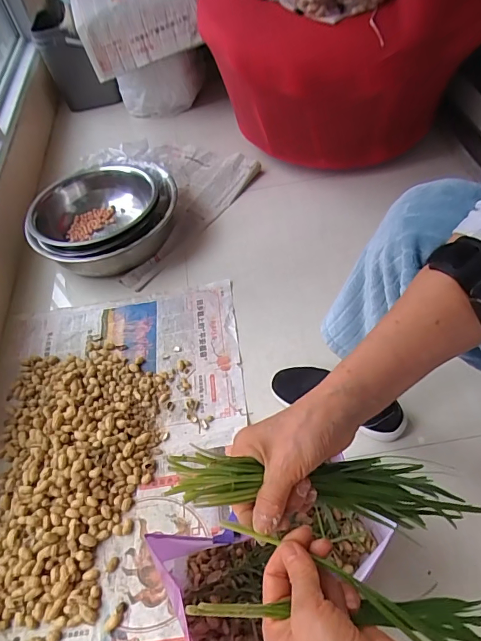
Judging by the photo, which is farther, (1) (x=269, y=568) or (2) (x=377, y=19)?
(2) (x=377, y=19)

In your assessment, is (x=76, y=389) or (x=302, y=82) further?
(x=302, y=82)

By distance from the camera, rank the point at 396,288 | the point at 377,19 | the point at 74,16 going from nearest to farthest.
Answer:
1. the point at 396,288
2. the point at 377,19
3. the point at 74,16

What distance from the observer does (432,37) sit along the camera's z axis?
0.94 metres

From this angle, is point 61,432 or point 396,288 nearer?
point 396,288

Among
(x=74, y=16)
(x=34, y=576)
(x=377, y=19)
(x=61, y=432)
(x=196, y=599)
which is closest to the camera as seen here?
(x=196, y=599)

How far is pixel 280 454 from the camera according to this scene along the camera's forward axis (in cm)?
30.5

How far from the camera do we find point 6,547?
700 mm

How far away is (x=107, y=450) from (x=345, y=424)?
585 millimetres

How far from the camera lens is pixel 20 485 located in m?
0.76

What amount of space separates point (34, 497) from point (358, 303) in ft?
2.06

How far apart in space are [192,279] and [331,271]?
0.35m

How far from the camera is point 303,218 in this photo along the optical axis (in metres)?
1.15

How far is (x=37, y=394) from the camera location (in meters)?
0.90

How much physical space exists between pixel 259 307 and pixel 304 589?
0.76 metres

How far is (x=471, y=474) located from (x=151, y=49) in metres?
1.46

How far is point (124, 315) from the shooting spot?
3.317 ft

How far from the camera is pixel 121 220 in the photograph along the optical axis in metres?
1.20

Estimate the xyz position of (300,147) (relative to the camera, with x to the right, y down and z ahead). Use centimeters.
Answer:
(15.2, -43.3, 108.7)

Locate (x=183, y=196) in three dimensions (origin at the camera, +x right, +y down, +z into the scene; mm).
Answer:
(-162, -357, 1243)

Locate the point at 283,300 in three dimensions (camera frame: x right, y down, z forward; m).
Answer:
(0.102, -0.047, 1.020)

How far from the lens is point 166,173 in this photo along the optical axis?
1149mm

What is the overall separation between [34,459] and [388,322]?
0.70m
